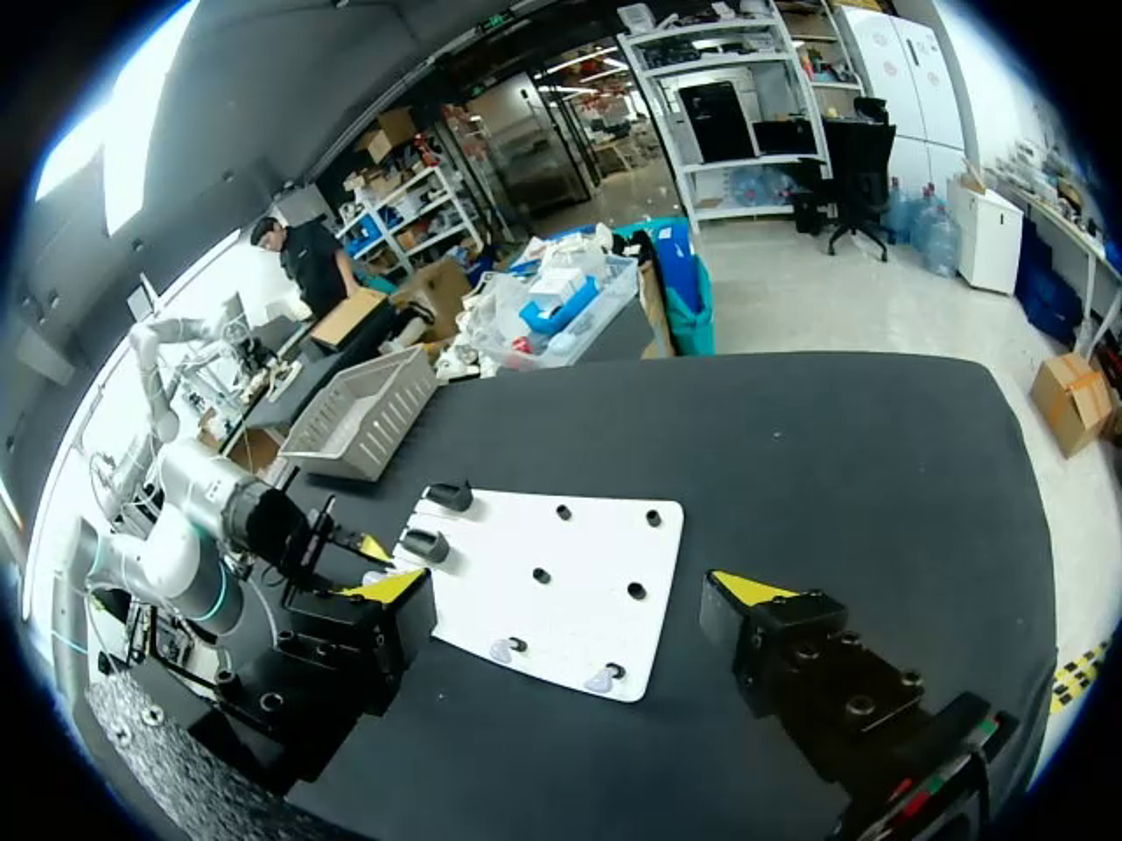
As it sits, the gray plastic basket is 8.1 centimetres tall.
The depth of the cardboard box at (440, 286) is 265.6 centimetres.
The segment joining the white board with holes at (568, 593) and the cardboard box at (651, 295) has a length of 104.3 centimetres.
